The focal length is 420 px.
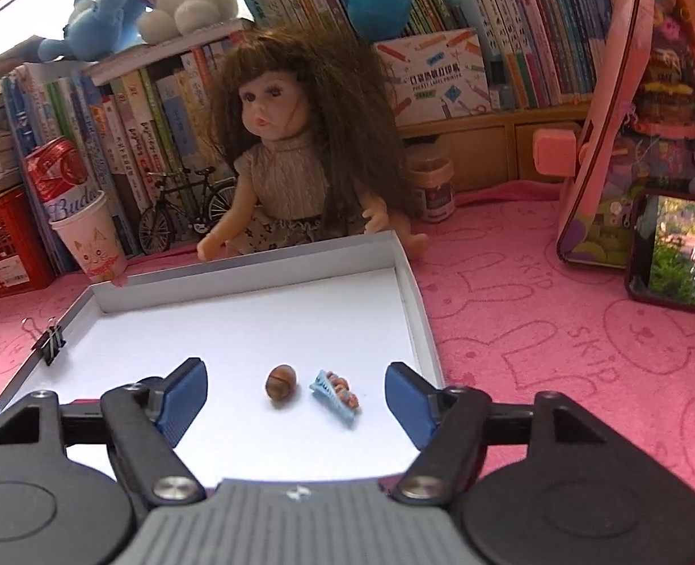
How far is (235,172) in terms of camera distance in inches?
16.93

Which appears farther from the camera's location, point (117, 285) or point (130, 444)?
point (117, 285)

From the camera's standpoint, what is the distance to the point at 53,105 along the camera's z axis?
0.41 meters

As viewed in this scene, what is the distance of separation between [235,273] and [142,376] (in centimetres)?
12.3

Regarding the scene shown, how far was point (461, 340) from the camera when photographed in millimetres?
273

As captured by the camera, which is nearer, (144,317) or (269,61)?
(269,61)

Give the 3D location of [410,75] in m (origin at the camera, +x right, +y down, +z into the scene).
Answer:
(0.072, -0.219, 0.412)

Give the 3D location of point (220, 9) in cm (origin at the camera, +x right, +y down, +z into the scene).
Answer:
(-14.5, -32.7, 41.5)

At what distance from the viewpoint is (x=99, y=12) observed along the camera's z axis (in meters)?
0.39

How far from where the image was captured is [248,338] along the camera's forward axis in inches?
12.19

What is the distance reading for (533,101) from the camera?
0.43m

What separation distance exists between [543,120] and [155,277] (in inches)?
17.59

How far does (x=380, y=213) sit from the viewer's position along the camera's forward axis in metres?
0.35

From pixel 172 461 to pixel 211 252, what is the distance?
33.1cm

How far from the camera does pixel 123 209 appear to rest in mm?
496

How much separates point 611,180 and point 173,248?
47.0 centimetres

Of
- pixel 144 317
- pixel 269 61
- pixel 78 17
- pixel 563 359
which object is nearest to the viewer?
pixel 563 359

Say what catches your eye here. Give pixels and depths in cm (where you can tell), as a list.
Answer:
- pink toy house [657,101]
- box [409,295]
- nut [280,382]: 24.9 cm
- clip [336,396]: 23.5 cm
